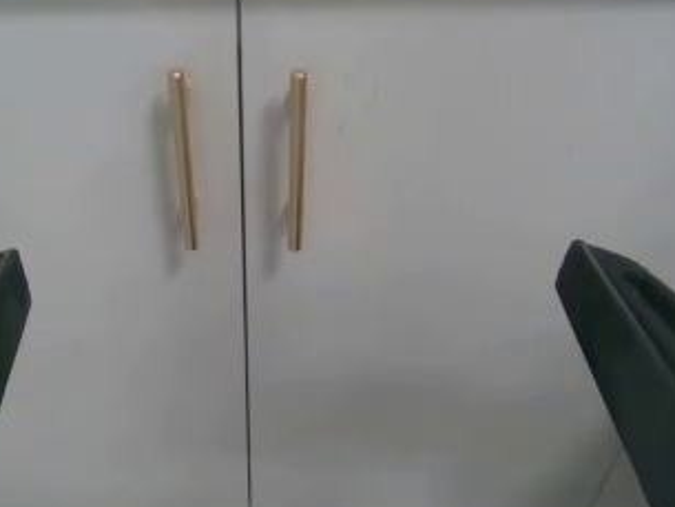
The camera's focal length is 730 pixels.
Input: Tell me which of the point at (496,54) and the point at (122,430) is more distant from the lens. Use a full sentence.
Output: Of the point at (496,54) and the point at (122,430), the one sitting further away is the point at (122,430).
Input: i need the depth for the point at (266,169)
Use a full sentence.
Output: By my estimate, the point at (266,169) is 21.0 in from the camera.
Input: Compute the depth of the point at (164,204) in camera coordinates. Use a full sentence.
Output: The range from the camera to the point at (164,204) is 21.4 in.
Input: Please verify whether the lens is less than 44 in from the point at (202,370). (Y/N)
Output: Y.
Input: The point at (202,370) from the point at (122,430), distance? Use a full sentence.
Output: distance from the point at (202,370) to the point at (122,430) is roughly 5.0 in
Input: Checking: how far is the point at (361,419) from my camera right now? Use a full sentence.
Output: The camera sees the point at (361,419) at a depth of 28.9 in.
